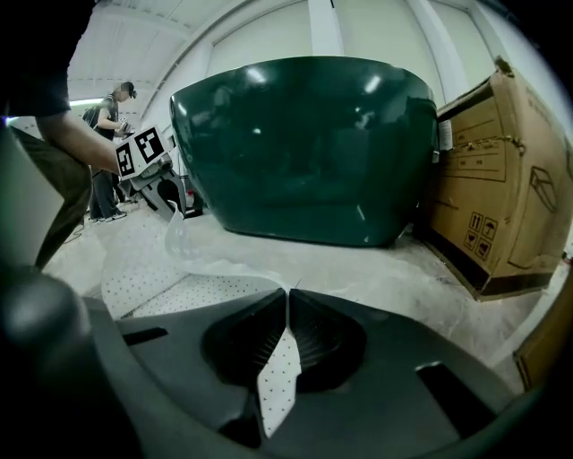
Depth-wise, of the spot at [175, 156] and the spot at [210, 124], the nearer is the spot at [210, 124].
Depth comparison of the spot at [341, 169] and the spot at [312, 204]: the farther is the spot at [312, 204].
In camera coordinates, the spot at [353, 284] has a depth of 271mm.
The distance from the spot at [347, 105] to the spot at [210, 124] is 399mm.
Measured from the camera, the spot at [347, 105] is 249mm away.
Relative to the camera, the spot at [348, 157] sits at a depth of 309mm.
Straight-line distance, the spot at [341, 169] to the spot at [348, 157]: 37mm.
